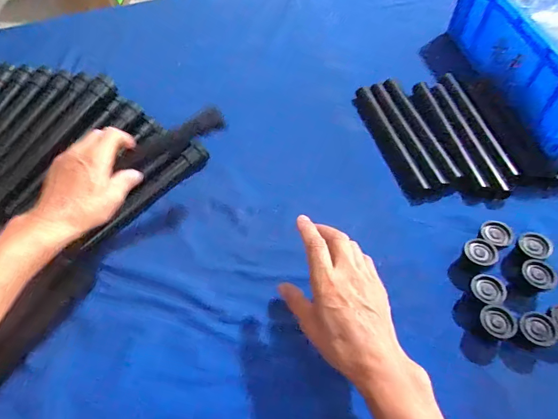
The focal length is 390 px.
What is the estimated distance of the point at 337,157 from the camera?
62.2cm

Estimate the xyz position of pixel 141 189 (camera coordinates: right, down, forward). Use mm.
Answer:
(-202, -29, 561)

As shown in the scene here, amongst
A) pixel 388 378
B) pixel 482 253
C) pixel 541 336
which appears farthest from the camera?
pixel 482 253

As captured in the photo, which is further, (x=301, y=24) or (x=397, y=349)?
(x=301, y=24)

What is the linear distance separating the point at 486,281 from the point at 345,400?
20.4cm

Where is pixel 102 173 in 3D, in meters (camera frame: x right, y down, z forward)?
(-0.193, -0.039, 0.415)

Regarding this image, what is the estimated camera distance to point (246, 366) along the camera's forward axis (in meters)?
0.451

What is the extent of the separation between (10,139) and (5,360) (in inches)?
12.65

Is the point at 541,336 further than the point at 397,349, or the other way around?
the point at 541,336

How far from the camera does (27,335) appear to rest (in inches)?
17.90

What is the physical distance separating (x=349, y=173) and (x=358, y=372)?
328 mm

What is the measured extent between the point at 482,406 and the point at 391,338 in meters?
0.164

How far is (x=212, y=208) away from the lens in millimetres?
567

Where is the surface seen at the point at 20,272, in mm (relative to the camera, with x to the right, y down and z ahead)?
(-245, 59, 354)

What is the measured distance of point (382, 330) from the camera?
35.3 cm

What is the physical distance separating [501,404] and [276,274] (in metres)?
0.271

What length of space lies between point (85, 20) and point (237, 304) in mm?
739

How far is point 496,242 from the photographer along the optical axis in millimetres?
477

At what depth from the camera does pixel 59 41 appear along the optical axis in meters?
0.807

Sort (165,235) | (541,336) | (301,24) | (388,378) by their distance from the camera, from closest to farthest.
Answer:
(388,378) → (541,336) → (165,235) → (301,24)

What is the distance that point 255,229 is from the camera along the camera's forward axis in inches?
21.55

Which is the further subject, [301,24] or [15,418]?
[301,24]

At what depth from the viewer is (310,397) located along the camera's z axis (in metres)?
0.418
